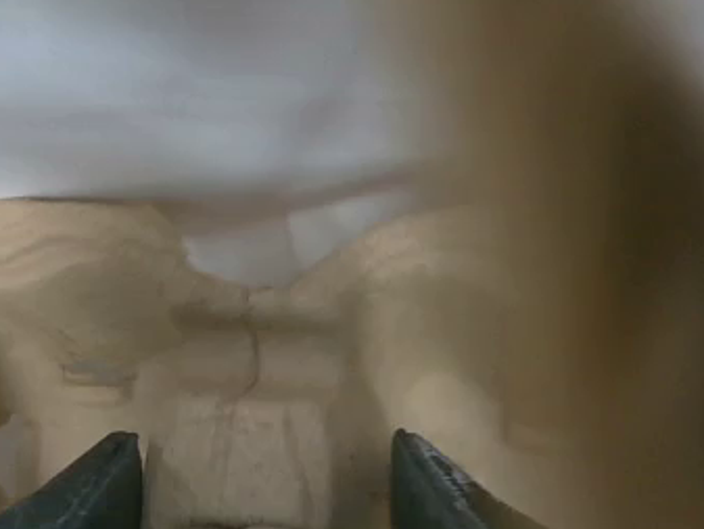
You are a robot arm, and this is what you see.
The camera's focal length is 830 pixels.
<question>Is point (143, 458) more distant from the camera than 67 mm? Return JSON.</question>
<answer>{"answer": true}</answer>
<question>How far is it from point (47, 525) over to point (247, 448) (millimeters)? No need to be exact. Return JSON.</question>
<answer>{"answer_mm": 40}</answer>
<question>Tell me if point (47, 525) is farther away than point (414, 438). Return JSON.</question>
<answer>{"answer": false}</answer>
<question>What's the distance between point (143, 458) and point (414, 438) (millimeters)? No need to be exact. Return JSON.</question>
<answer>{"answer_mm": 47}</answer>
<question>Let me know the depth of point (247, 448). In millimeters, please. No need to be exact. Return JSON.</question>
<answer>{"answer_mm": 128}</answer>
